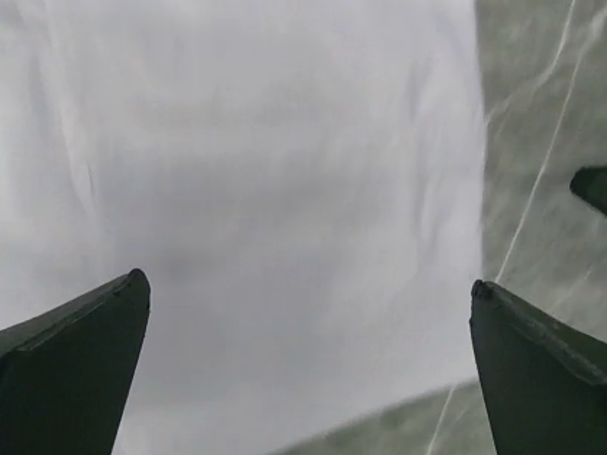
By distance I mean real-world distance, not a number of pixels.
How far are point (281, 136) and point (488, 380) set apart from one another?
0.181 metres

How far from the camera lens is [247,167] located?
0.279m

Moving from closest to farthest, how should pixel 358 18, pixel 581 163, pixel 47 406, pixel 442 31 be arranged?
1. pixel 47 406
2. pixel 358 18
3. pixel 442 31
4. pixel 581 163

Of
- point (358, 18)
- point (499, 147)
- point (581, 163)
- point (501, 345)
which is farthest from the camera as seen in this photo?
point (581, 163)

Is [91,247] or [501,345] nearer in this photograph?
[501,345]

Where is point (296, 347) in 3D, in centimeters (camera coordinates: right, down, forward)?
(-0.4, 6.4, 30.6)

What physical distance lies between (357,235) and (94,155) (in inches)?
5.46

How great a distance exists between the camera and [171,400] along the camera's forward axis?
0.280 meters

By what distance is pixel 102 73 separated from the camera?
248mm

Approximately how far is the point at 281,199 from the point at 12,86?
128 mm

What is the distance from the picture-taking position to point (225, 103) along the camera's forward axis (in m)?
0.271

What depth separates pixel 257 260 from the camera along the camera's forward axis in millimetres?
289

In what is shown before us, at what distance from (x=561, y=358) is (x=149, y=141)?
21.2cm

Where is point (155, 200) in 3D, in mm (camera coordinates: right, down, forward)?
(-68, -12, 265)

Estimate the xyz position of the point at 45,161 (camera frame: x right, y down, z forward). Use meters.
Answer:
(-0.109, -0.028, 0.243)

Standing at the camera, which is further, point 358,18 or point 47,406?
point 358,18

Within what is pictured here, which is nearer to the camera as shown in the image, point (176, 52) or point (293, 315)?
point (176, 52)

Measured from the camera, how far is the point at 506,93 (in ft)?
1.138

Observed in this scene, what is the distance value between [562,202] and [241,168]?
232mm

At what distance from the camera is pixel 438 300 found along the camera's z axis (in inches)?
13.52

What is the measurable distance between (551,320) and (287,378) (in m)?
0.213

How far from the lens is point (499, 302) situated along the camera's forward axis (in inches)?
4.91

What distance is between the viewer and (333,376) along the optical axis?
318mm
